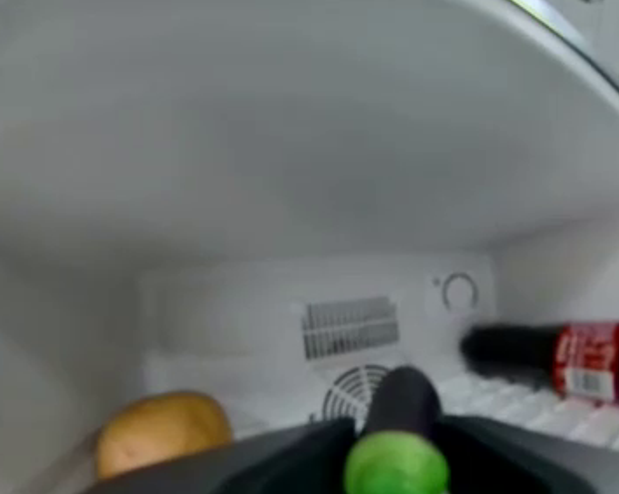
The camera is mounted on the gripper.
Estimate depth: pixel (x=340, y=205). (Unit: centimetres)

13.3

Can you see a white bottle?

no

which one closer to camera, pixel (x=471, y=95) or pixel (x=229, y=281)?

pixel (x=471, y=95)

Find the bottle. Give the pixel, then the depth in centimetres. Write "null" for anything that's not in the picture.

(x=598, y=362), 8.3 cm

